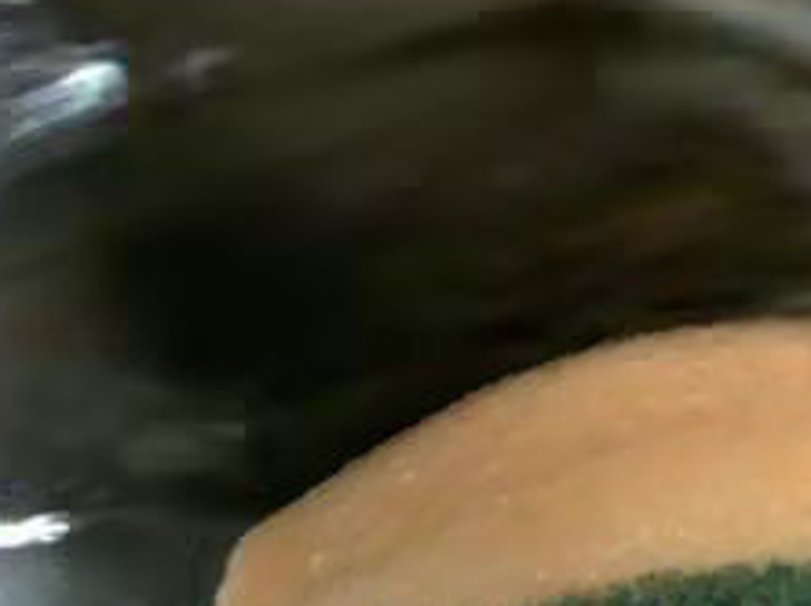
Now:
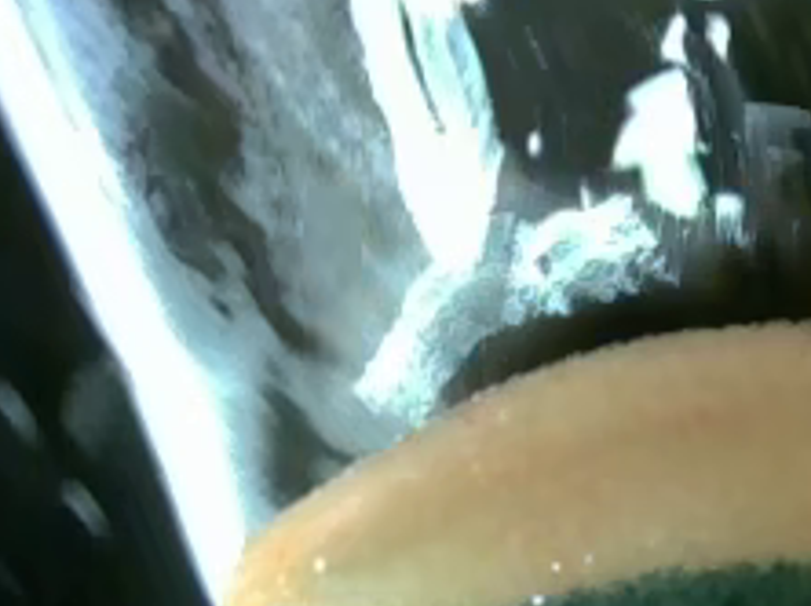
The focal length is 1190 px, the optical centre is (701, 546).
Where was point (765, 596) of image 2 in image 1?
moved
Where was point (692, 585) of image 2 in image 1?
moved
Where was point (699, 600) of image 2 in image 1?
moved
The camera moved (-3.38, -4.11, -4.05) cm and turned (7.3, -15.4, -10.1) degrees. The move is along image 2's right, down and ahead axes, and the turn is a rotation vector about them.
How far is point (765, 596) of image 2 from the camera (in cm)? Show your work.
In image 1: it moved, so can't triangulate
Depth by eye ≈ 7.2 cm
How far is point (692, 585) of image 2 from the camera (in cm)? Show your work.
In image 1: it moved, so can't triangulate
Depth by eye ≈ 7.2 cm
